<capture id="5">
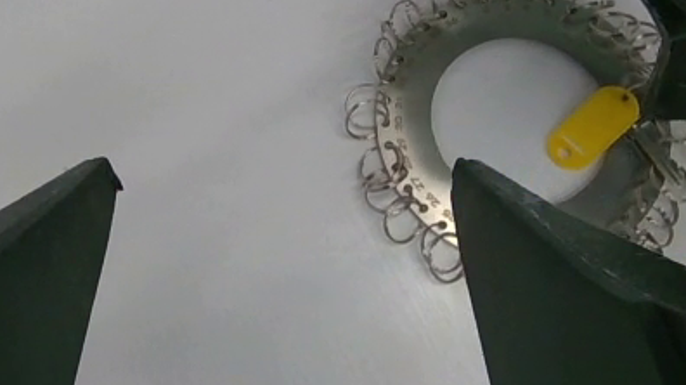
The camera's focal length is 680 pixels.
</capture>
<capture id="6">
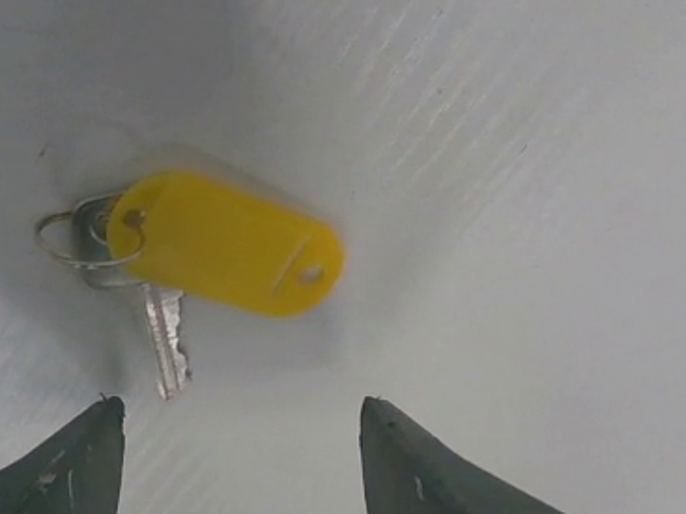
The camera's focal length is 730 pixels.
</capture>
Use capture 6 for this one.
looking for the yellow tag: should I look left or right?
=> left
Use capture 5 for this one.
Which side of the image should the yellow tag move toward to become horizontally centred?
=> left
